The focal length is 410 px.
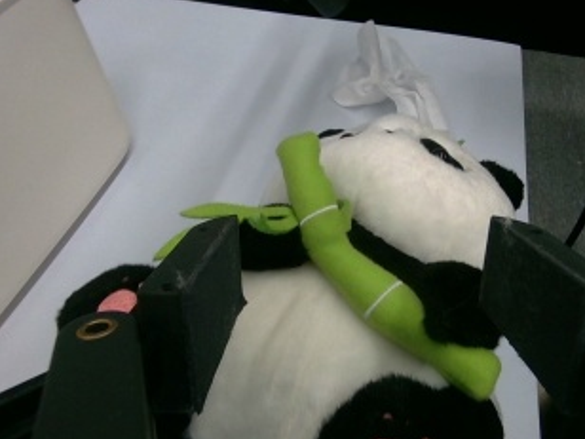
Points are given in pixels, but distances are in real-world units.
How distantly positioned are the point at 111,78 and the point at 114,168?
0.130 m

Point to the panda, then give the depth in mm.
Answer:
[399,192], 173 mm

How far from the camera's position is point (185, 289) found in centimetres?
7.2

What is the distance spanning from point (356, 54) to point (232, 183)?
7.87 inches

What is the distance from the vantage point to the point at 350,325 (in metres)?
0.145

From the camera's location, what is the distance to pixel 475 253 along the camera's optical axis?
0.576ft

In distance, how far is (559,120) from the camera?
1286 mm

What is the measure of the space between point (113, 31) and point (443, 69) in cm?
35.7

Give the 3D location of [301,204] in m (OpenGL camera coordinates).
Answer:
(0.004, 0.006, -0.158)

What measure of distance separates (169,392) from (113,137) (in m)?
0.290

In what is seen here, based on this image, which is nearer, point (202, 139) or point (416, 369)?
point (416, 369)

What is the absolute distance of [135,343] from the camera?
6.5cm

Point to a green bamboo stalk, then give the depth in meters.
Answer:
(352,265), 0.149 meters

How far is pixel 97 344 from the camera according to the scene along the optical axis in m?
0.064

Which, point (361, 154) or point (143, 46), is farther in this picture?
point (143, 46)

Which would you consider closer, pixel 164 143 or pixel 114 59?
pixel 164 143

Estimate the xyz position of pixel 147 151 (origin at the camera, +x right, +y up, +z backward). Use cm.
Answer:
(-12.1, 5.7, -35.5)

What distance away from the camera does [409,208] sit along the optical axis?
0.564 feet

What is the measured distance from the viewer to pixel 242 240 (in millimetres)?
172
